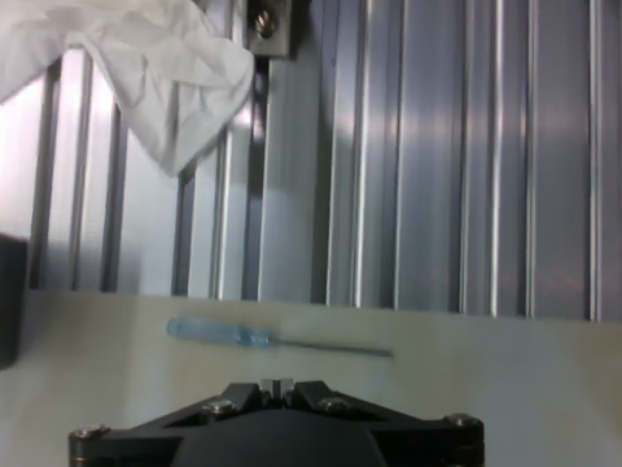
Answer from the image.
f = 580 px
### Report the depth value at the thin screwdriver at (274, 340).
About 0.331 meters

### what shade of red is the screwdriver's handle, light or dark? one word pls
Blue

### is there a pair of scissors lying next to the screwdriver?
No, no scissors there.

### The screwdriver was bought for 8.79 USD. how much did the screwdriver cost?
The screwdriver cost 8.79 USD.

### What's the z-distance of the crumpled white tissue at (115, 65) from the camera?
About 0.330 meters

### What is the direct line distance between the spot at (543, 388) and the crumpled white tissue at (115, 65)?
About 0.306 meters

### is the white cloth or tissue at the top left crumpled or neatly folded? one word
Crumpled

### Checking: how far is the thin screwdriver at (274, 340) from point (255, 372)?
About 0.021 meters

